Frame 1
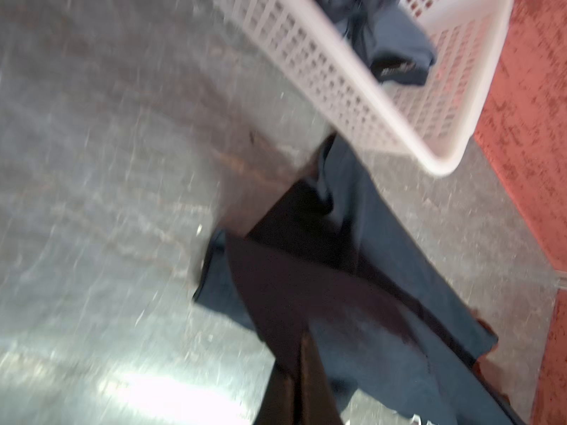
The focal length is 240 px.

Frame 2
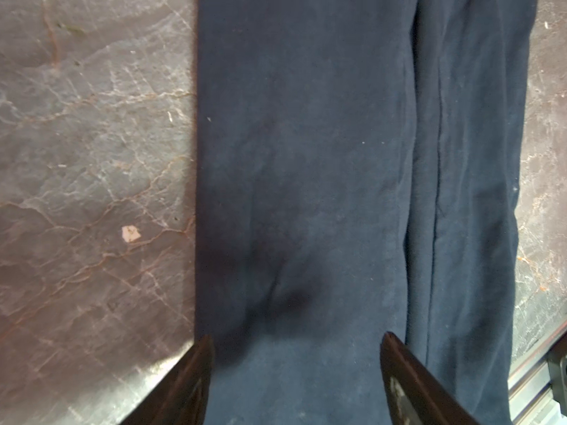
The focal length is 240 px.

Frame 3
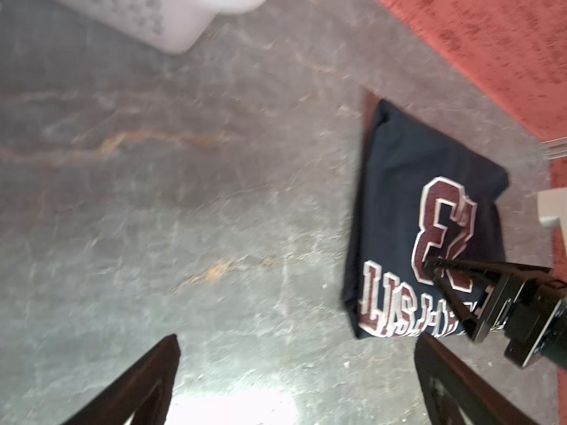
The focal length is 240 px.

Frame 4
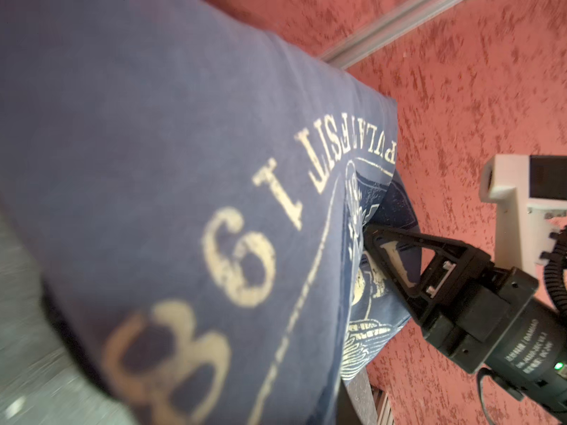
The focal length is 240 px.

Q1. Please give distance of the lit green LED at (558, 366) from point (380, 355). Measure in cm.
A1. ~49.4 cm.

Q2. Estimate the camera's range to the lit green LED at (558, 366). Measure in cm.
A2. ~13.7 cm.

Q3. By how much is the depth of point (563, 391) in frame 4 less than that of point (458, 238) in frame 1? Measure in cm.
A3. 26.3 cm.

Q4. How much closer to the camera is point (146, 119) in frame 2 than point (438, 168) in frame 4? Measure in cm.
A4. 31.6 cm.

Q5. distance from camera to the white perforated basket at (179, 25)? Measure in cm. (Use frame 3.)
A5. ~15.5 cm.

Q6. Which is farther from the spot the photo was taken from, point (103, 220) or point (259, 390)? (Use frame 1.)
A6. Point (259, 390).

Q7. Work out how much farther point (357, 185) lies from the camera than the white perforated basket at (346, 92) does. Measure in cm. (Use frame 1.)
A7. ~7.3 cm.

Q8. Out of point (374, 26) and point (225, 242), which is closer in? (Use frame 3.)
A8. Point (225, 242).

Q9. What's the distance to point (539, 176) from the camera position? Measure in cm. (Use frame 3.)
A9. ~49.7 cm.

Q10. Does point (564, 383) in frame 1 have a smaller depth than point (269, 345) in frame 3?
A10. No.

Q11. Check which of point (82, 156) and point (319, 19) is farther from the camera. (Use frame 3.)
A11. Point (319, 19).

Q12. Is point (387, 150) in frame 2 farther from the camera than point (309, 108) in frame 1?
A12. No.

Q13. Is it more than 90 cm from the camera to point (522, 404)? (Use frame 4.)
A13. No.

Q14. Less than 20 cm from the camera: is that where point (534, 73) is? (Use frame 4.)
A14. No.

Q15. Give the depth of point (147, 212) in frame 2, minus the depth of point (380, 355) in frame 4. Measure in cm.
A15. -45.1 cm.

